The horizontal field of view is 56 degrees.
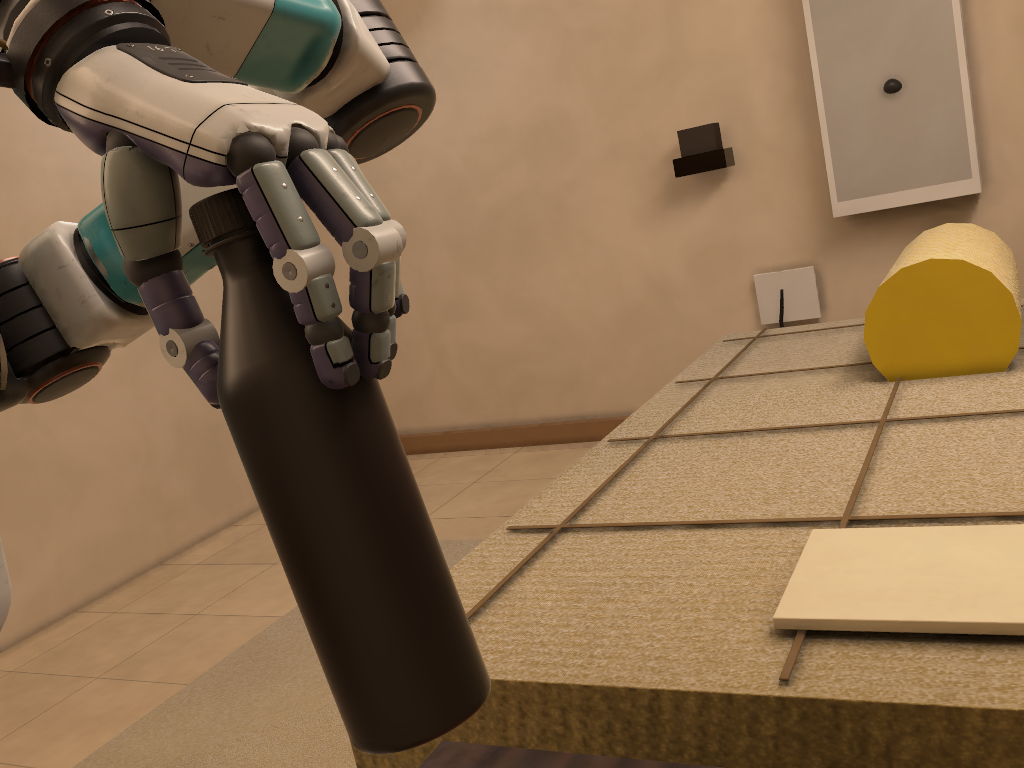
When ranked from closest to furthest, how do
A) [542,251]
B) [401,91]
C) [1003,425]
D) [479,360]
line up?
[401,91] → [1003,425] → [542,251] → [479,360]

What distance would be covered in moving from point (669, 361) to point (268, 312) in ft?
12.48

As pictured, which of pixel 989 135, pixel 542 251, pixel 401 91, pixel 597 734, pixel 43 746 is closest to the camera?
pixel 401 91

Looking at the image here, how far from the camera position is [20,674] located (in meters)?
2.98

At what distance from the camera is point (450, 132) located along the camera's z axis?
4262mm

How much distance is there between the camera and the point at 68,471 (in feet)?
11.45

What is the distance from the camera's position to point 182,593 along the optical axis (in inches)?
134.41

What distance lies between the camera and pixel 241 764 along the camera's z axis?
2144mm

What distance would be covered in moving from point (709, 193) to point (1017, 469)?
254.8cm

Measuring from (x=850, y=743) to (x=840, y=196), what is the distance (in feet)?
9.21

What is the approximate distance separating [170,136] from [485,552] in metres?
1.27

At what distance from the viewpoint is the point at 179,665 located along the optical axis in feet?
9.18

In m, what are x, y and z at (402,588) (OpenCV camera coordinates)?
(-0.041, 0.076, 0.360)

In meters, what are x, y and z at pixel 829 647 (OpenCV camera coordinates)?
(0.345, 0.286, 1.053)

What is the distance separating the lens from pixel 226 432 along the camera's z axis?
4.18m

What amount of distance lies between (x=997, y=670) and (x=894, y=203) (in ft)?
8.93

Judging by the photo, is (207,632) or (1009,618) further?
(207,632)

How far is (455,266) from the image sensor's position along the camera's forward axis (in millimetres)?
4426

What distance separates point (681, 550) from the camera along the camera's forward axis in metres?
1.40

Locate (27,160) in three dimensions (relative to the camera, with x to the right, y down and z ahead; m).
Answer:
(-1.733, -0.799, 3.465)

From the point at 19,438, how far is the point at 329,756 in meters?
1.90

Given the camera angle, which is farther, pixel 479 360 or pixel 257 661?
pixel 479 360
